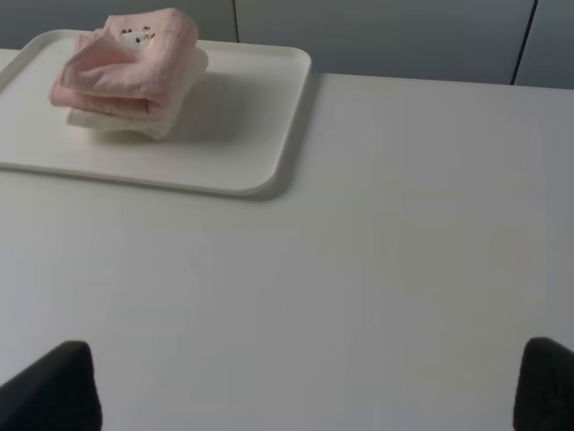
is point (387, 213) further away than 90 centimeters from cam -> No
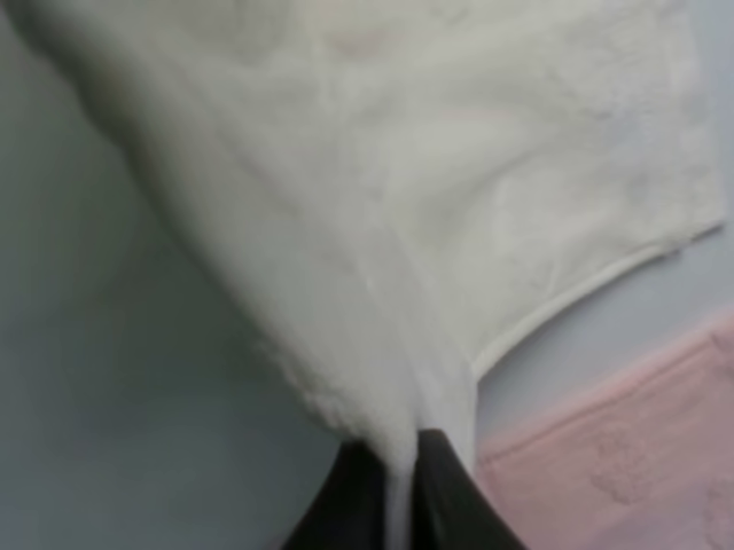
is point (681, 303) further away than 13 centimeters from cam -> Yes
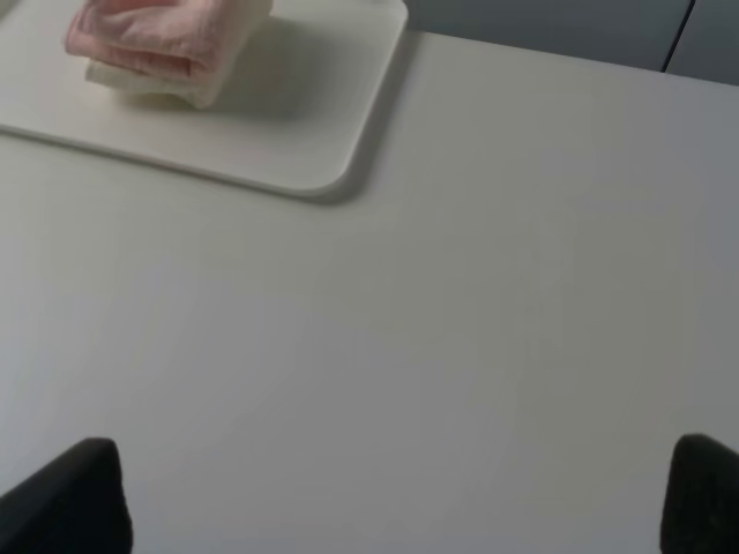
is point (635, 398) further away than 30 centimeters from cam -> Yes
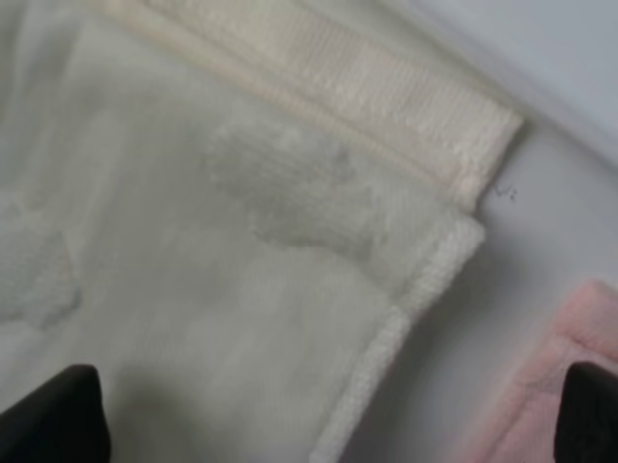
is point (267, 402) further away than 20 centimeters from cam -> No
